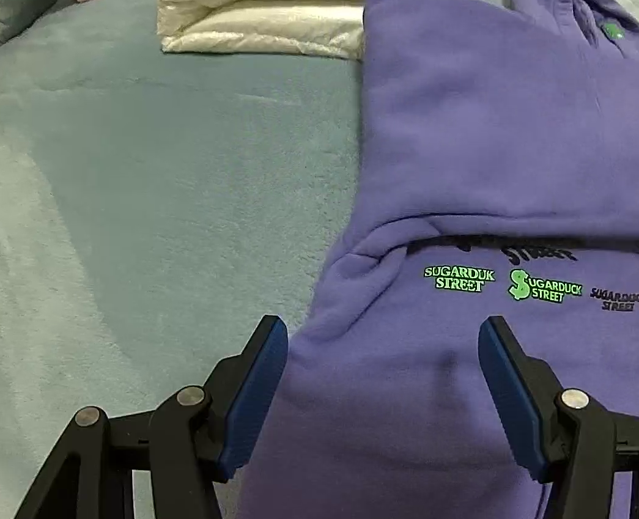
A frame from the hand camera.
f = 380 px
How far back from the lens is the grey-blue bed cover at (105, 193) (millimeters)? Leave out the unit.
227
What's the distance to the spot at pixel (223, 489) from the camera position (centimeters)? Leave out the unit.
14.2
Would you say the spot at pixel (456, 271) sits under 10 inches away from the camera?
Yes
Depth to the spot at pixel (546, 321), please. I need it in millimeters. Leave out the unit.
164
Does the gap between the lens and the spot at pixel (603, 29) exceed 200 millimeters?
Yes
